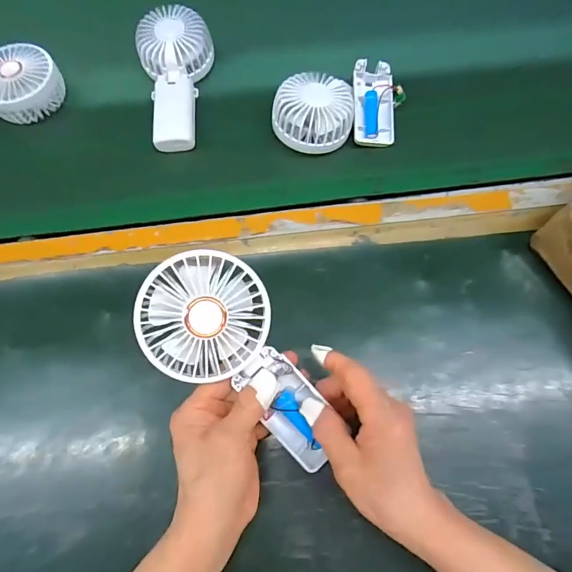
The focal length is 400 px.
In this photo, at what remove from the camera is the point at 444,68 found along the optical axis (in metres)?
0.58

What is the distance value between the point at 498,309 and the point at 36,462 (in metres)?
0.44

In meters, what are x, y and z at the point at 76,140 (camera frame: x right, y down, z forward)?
(-0.295, -0.205, 0.565)

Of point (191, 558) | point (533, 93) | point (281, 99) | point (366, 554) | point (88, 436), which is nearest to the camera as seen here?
point (191, 558)

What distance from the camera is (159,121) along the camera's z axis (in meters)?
0.45

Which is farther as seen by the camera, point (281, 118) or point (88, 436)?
point (281, 118)

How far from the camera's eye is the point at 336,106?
1.370 feet

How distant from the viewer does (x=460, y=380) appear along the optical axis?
14.34 inches

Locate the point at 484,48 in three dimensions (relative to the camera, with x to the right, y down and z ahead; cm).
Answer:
(27.5, -32.9, 55.4)

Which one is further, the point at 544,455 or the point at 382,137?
the point at 382,137

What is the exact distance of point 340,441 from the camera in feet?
0.88

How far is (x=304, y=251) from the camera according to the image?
407mm

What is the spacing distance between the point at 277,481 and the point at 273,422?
3.26 inches

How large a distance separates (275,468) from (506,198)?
1.153 feet

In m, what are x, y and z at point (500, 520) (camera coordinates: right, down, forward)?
(0.172, 0.189, 0.322)

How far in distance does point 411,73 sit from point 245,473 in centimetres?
60.4

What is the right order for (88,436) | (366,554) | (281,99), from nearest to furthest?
(366,554) → (88,436) → (281,99)

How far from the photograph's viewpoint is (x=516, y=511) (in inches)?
12.72

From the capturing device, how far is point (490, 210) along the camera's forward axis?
16.43 inches

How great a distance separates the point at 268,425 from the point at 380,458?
0.08 meters

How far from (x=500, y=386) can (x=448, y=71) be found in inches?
18.01

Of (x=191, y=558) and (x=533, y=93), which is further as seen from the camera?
(x=533, y=93)

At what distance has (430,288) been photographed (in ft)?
1.28
